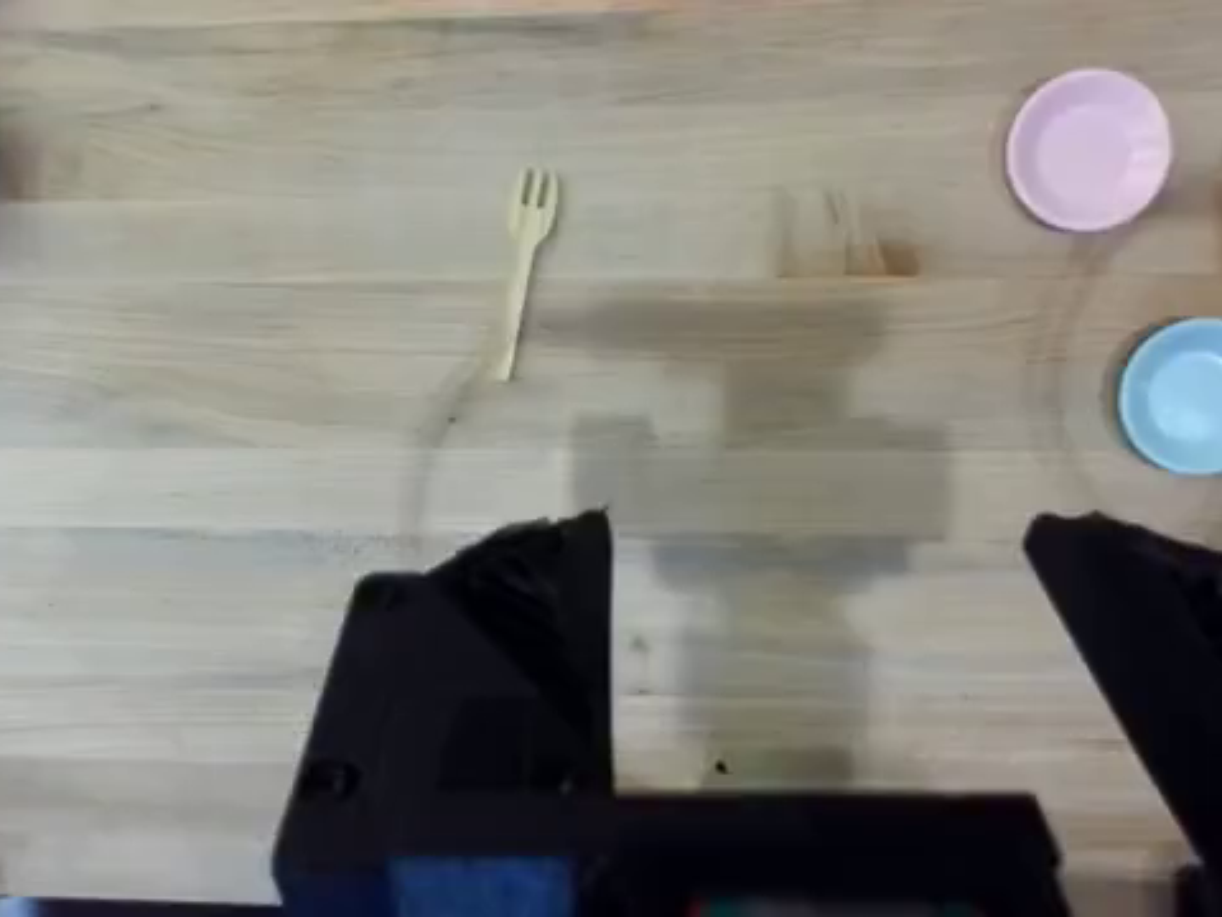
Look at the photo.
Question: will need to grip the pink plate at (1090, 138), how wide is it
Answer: 79 mm

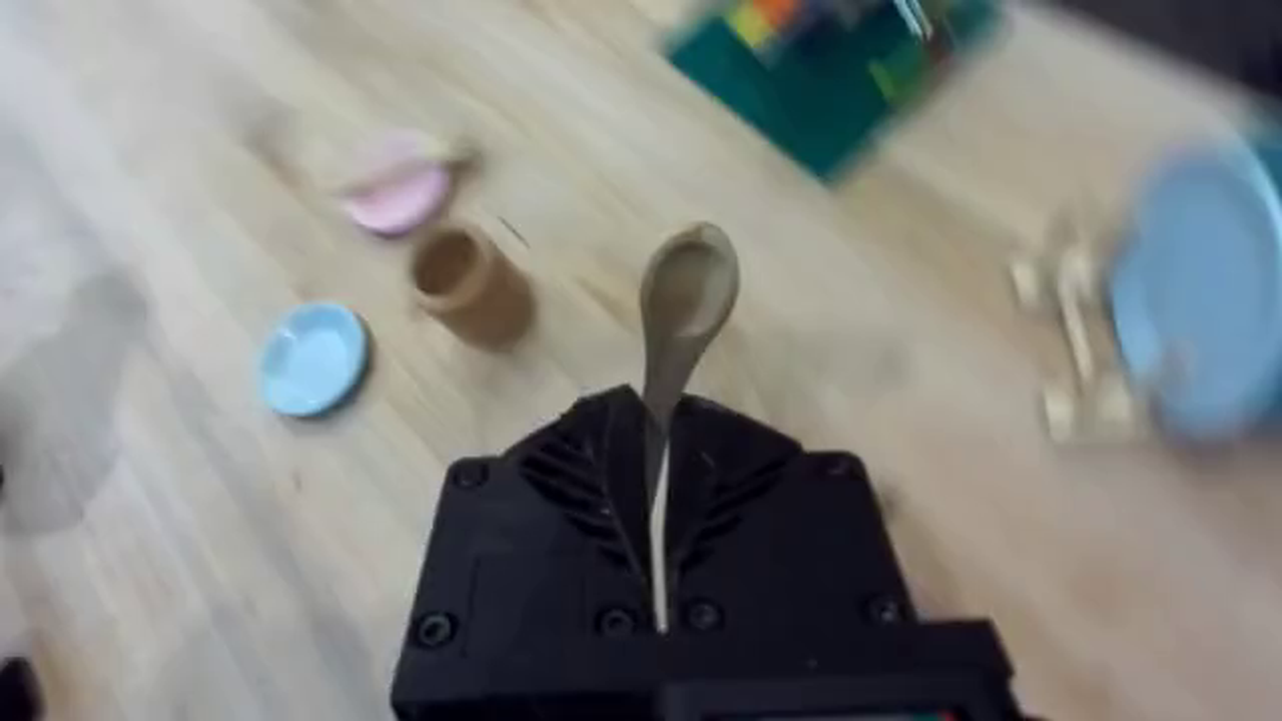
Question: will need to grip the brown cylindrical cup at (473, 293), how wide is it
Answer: 54 mm

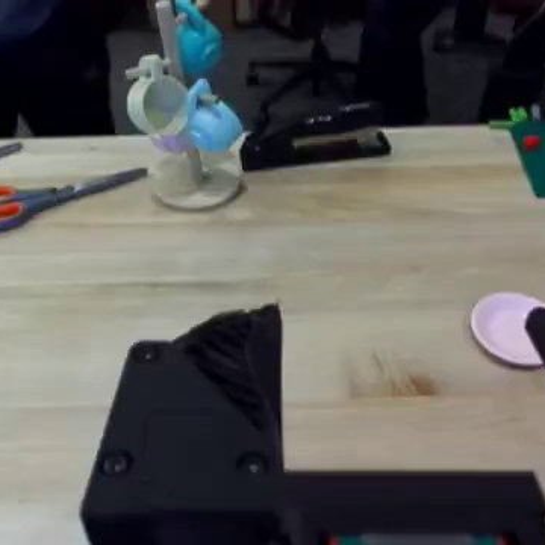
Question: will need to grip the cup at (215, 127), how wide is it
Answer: 61 mm

